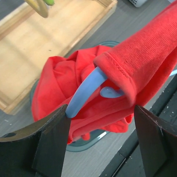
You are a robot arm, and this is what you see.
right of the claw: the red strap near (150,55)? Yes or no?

yes

